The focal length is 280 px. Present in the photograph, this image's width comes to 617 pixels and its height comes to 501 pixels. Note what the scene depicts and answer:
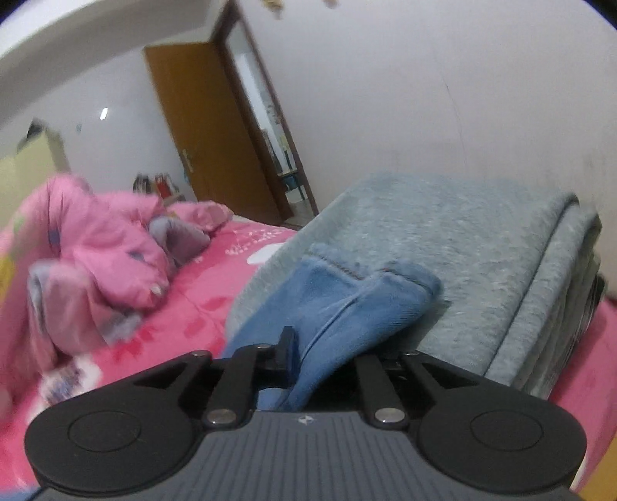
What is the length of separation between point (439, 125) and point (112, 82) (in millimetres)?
2530

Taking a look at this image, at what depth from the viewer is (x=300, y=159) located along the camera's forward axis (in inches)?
72.89

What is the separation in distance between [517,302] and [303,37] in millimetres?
1620

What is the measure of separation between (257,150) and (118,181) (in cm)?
123.9

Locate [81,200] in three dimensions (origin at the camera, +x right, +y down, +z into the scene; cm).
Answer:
(-57.4, -16.7, 57.0)

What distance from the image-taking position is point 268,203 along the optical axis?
8.221 feet

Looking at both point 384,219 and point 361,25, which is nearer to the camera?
point 384,219

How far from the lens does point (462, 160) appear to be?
0.91 m

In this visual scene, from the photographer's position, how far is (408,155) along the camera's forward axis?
3.660 ft

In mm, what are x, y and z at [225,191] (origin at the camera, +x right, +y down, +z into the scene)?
(-627, -580, 2169)

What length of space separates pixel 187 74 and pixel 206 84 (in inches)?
7.72

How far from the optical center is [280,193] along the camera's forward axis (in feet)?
8.46

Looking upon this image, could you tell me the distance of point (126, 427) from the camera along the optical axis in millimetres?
45

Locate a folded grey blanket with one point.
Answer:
[462, 251]

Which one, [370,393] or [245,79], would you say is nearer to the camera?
[370,393]

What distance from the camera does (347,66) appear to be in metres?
1.09

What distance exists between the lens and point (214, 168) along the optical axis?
2.08 metres
